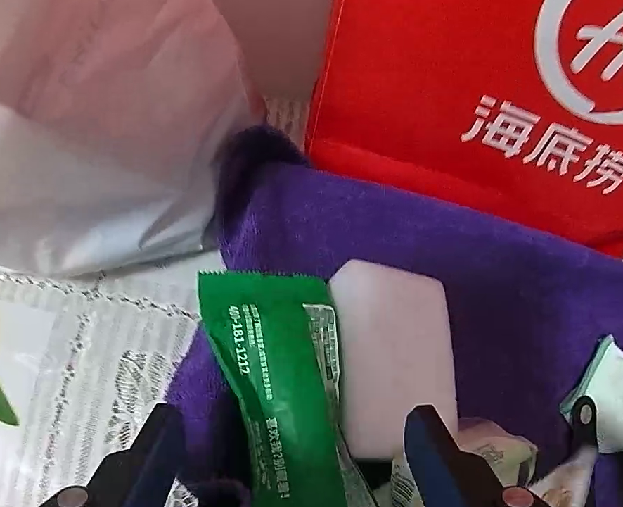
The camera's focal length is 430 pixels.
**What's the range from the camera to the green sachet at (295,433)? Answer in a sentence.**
The green sachet at (295,433) sits 14 centimetres from the camera.

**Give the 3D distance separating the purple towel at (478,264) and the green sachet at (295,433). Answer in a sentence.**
The actual distance between the purple towel at (478,264) and the green sachet at (295,433) is close to 14 centimetres.

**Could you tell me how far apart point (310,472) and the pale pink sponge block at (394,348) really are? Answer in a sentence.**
The pale pink sponge block at (394,348) lies at a distance from point (310,472) of about 6 centimetres.

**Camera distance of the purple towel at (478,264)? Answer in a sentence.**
The camera's distance to the purple towel at (478,264) comes out to 22 centimetres.

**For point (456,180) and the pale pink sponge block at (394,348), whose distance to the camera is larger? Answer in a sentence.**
Between point (456,180) and the pale pink sponge block at (394,348), the more distant from the lens is point (456,180).

